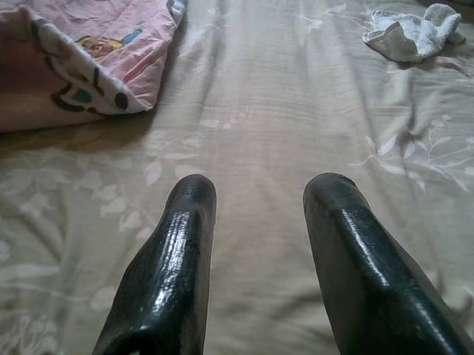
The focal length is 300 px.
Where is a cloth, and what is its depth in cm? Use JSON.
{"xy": [405, 37], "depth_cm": 49.5}
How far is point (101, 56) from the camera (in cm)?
45.9
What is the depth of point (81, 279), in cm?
26.6
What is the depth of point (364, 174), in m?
0.349
